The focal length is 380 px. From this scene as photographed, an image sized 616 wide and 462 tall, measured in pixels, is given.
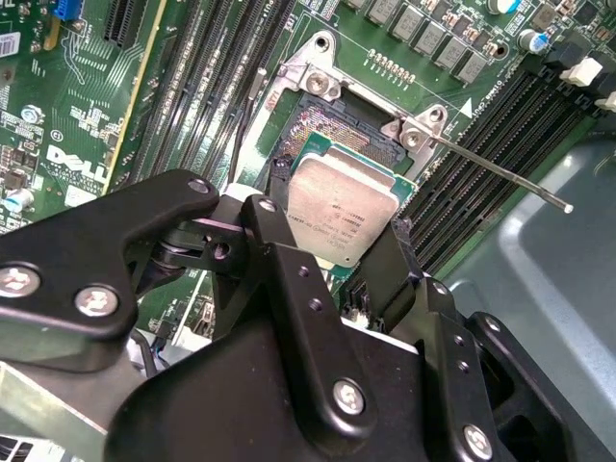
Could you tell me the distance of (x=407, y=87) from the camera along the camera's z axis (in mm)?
154

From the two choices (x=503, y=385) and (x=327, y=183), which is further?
(x=327, y=183)

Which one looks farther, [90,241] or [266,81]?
[266,81]

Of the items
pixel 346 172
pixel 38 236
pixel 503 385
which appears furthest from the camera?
pixel 346 172

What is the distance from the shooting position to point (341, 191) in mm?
144

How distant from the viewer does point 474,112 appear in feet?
0.523

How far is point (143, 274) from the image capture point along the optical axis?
0.098 m

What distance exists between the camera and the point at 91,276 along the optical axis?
0.213 ft

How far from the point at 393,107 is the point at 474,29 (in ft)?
0.132

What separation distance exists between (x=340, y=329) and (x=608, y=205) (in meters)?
0.138

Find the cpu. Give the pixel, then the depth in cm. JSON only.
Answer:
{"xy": [344, 202], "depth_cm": 14.6}

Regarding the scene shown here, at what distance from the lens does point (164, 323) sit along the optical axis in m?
0.225

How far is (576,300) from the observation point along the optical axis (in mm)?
144

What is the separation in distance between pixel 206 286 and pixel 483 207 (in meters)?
0.150

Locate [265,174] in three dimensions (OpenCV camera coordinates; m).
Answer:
(-0.019, -0.024, 0.173)

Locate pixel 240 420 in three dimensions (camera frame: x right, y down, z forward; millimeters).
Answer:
(-10, 29, 58)

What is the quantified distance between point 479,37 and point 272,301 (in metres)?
0.130

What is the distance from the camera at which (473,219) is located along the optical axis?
185 millimetres
